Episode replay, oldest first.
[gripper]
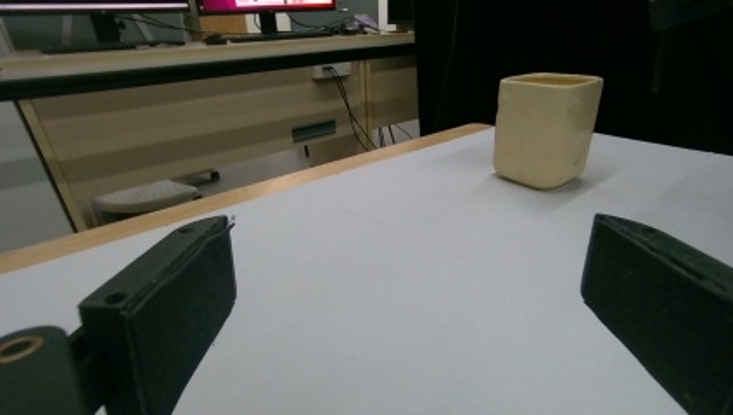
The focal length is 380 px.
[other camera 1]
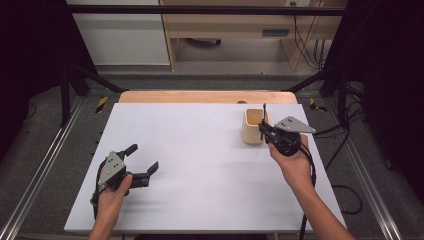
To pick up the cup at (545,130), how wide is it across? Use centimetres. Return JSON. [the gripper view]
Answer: {"result_cm": 9.8}
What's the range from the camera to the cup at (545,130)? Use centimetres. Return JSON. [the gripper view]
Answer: {"result_cm": 37.0}
